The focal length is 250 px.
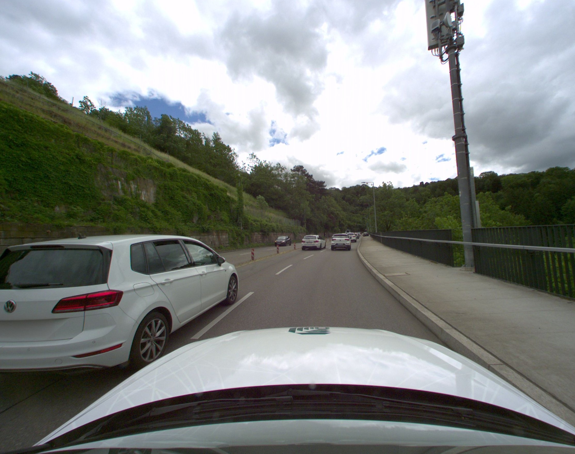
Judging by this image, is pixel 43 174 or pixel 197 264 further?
pixel 43 174

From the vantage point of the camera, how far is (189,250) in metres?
4.39

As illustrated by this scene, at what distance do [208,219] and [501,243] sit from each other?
2355 centimetres

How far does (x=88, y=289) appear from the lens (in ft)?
7.82

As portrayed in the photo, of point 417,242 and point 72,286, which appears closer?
point 72,286

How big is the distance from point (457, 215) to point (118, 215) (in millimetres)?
30996

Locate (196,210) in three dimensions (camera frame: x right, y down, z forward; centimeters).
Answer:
(-789, -141, 2267)

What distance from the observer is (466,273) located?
677cm

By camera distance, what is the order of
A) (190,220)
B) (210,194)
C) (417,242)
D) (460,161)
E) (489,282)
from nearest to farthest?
(489,282) < (460,161) < (417,242) < (190,220) < (210,194)

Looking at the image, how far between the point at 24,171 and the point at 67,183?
1588mm

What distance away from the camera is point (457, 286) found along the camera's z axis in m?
5.49

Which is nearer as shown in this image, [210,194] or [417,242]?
[417,242]

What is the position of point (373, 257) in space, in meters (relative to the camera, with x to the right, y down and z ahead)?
(4.63, 1.61, 12.96)

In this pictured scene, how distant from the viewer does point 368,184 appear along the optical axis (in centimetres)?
4668

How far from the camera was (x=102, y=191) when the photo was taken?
617 inches

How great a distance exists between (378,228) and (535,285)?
4419cm

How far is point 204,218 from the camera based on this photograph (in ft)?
78.7

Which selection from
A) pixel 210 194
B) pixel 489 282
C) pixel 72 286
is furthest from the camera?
pixel 210 194

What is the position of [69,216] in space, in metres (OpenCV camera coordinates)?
(-10.98, -0.52, 13.52)

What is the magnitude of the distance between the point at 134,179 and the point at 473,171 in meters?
19.5

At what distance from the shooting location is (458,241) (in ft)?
24.3

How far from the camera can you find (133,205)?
56.1ft

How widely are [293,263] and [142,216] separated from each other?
1107cm
